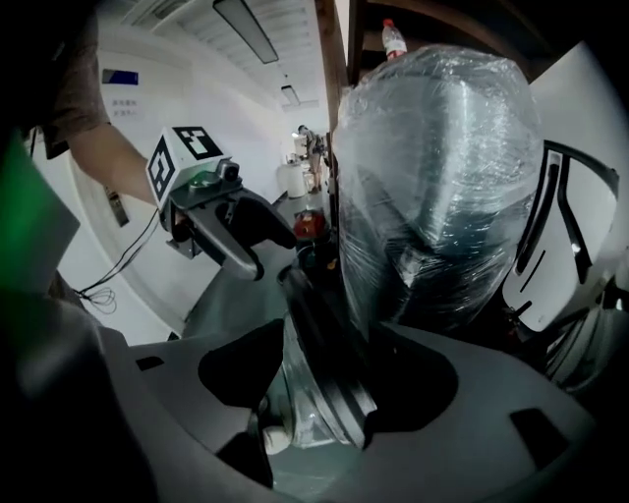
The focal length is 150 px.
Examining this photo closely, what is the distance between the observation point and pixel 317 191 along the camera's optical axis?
142.74 inches

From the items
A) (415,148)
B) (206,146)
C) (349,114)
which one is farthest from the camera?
(349,114)

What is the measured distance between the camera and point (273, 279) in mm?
1207

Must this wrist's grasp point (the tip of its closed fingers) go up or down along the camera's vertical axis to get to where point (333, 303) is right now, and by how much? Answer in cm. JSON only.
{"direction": "down", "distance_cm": 28.9}

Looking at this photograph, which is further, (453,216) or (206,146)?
(453,216)

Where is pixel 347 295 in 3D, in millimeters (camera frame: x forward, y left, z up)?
(666, -118, -204)

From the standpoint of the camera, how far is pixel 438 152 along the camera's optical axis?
0.18 metres

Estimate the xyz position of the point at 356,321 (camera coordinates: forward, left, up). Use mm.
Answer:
(573, -142, -292)

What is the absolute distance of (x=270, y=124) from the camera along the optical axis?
8.746ft

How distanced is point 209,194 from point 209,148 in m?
0.06

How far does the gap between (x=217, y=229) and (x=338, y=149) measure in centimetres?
55.0

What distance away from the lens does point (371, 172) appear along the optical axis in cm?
32.1

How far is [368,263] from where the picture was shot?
0.41 metres

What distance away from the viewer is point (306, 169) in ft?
11.63

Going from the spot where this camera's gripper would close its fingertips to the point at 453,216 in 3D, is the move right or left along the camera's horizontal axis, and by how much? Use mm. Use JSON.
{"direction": "right", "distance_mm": 238}

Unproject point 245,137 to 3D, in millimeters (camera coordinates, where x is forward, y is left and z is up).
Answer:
(1830, 1194, 1779)

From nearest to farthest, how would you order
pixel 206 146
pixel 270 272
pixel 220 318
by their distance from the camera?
1. pixel 206 146
2. pixel 220 318
3. pixel 270 272

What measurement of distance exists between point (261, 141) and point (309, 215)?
2465mm

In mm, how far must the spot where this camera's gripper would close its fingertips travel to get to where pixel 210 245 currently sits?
113

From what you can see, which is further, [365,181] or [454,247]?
[365,181]

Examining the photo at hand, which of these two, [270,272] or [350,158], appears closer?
[350,158]

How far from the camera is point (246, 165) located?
193.3cm

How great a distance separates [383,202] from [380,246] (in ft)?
0.34

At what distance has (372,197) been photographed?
0.34 m

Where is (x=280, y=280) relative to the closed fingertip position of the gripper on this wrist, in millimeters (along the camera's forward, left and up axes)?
(1041, 321, -181)

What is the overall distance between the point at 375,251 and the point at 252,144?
109.17 inches

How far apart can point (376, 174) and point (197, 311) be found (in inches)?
56.81
